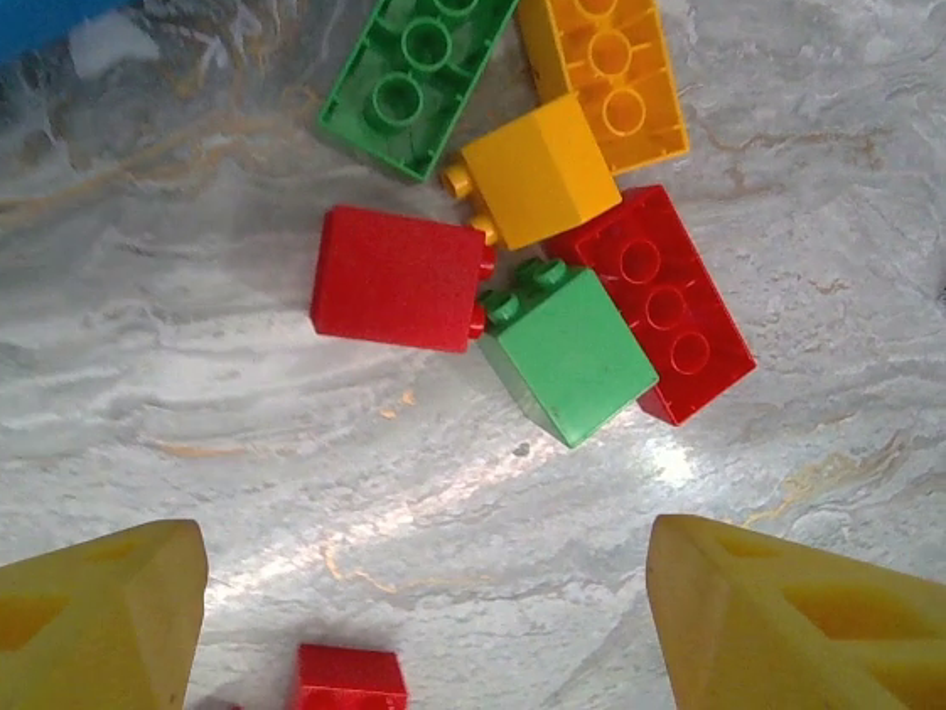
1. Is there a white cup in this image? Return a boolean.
false
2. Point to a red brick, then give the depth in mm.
(400, 275), 163 mm
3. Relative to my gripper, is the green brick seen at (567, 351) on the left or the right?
right
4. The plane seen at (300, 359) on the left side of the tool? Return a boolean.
I don't see any plane in this image.
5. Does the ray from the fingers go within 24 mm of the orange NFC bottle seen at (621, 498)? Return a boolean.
I don't see the orange NFC bottle anywhere in the frame.
